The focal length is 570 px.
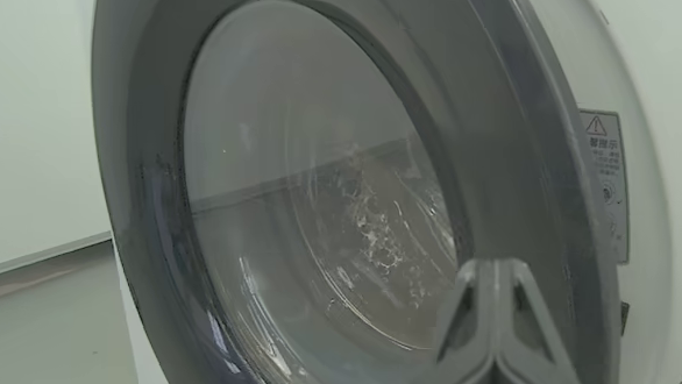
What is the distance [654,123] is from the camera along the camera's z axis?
21.1 centimetres

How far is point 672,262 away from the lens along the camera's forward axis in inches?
8.42

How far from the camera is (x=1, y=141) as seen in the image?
111.2 cm

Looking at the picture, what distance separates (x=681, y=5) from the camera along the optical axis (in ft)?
0.651

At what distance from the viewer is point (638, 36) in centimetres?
20.9
